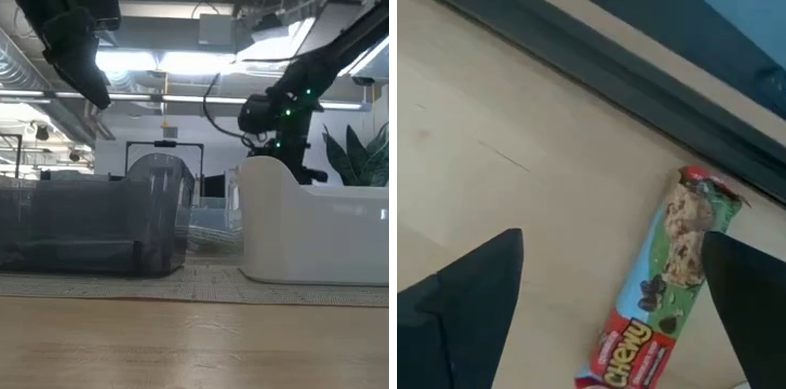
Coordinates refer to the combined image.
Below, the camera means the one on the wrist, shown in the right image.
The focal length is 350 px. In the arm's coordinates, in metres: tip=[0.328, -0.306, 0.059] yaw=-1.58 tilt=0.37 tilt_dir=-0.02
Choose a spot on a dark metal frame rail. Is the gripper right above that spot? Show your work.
Dark metal frame rail: pixel (690, 97)
Where the gripper would land: (600, 232)
Error right in the picture ≈ 0.039 m
Error up in the picture ≈ 0.063 m
Picture right, in the arm's axes = (cos(yaw), sin(yaw)) = (cos(-1.58), sin(-1.58)) = (-0.009, -1.000)
Picture up, in the arm's axes = (-sin(yaw), cos(yaw)) = (1.000, -0.009)
Move = error right × picture right + error up × picture up = 0.039 × (-0.009, -1.000) + 0.063 × (1.000, -0.009) = (0.063, -0.040) m
New position = tip + move = (0.328, -0.306) + (0.063, -0.040) = (0.391, -0.346) m
Distance to move = √(0.063² + (-0.040)²) = 0.075 m
Lined up (within 0.02 m)? 0.075 ≥ 0.02, so no
